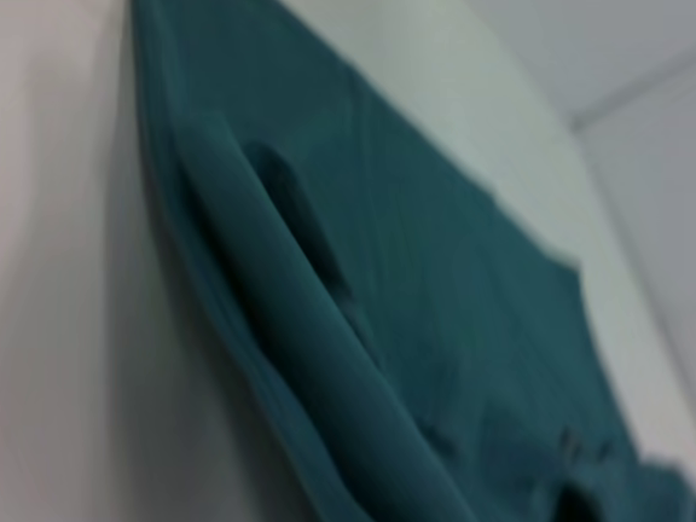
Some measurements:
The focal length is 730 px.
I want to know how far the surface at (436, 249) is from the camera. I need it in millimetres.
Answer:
466 mm
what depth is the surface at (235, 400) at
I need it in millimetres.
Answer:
261 mm
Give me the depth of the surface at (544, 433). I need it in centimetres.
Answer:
45.5 cm
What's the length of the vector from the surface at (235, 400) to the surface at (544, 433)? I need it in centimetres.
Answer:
25.7 cm
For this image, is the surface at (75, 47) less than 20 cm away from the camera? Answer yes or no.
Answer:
no
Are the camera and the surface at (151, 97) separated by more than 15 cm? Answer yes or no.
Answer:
yes
